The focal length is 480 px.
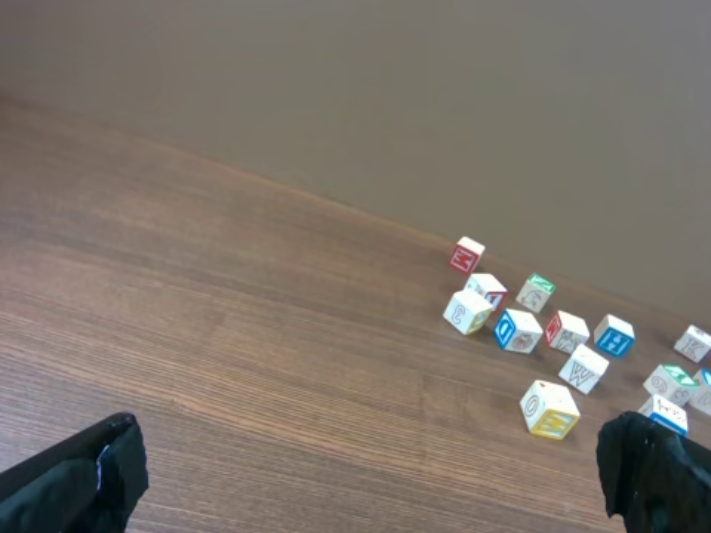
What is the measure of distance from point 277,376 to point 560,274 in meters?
0.464

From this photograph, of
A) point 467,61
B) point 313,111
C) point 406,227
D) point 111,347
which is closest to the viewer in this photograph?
point 111,347

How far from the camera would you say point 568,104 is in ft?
1.773

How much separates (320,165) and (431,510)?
0.432 metres

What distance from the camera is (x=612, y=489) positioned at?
0.093 meters

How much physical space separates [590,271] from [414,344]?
362 millimetres

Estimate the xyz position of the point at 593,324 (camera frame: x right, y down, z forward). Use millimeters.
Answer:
(281, 69, 551)

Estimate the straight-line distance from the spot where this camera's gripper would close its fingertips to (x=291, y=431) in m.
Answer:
0.223

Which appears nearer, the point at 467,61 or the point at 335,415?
the point at 335,415

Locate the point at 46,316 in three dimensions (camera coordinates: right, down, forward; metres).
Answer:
(-0.201, 0.032, 0.322)

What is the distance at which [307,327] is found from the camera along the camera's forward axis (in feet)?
1.289

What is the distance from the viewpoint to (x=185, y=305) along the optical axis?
37.1 centimetres

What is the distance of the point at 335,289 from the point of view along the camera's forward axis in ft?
1.477

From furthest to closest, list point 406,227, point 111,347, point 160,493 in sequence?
point 406,227 → point 111,347 → point 160,493

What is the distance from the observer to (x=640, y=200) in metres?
0.588

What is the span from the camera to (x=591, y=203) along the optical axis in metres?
0.597

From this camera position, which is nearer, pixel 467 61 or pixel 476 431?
pixel 476 431

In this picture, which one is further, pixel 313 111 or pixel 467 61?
pixel 313 111

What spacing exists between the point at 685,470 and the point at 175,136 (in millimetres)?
632

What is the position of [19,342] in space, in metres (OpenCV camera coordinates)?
(-0.202, 0.046, 0.298)

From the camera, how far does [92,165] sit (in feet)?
1.670

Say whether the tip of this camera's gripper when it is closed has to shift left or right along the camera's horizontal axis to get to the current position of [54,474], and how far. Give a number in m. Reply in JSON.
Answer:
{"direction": "left", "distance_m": 0.048}

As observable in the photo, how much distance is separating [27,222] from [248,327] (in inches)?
7.94

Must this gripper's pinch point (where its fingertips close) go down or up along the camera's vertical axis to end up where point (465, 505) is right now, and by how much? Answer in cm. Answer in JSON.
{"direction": "down", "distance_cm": 11.4}

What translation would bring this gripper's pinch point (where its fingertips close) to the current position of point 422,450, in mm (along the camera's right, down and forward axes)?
(41, 90, 225)

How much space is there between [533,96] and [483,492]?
0.432m

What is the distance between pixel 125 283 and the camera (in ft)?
1.218
